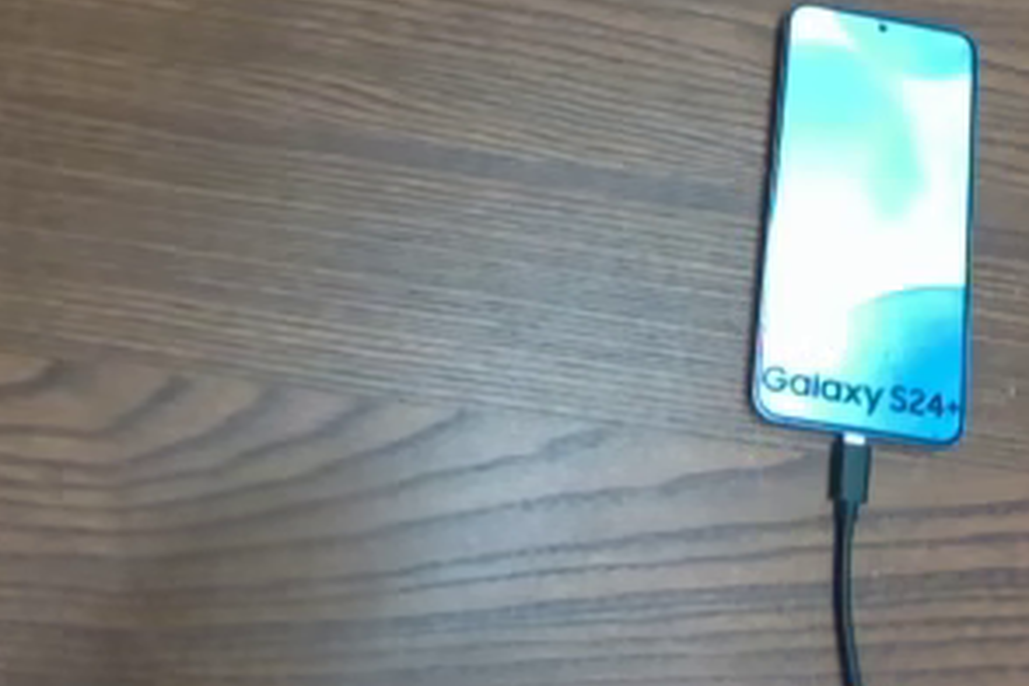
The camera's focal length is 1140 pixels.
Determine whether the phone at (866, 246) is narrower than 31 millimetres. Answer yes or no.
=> No
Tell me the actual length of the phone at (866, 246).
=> 157 millimetres
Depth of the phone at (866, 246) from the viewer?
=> 409 millimetres
